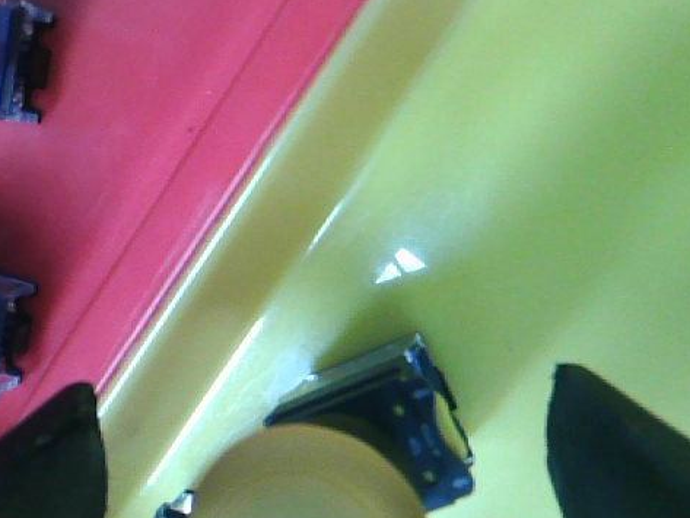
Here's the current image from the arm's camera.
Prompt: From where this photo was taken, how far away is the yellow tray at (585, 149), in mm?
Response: approx. 161 millimetres

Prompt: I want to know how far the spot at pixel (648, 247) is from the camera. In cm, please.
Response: approx. 16.0 centimetres

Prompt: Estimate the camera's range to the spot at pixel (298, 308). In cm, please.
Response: approx. 17.5 centimetres

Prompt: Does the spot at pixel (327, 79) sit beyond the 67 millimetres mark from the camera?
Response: yes

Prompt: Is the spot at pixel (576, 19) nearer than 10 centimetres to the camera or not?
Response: no

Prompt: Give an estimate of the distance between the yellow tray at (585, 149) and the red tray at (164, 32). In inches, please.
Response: approx. 4.2 inches

